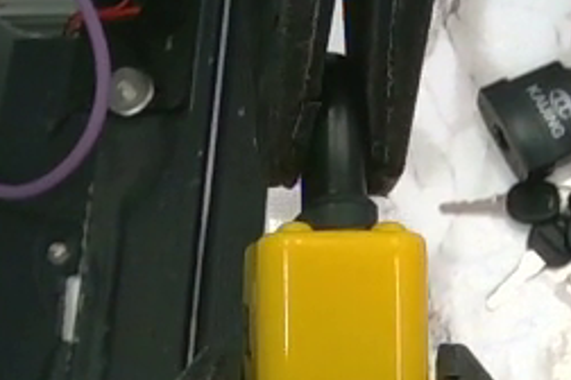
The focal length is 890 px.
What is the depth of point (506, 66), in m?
0.504
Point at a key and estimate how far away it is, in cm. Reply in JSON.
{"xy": [533, 202], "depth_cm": 47.1}
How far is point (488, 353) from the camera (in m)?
0.458
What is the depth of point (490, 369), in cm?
45.6
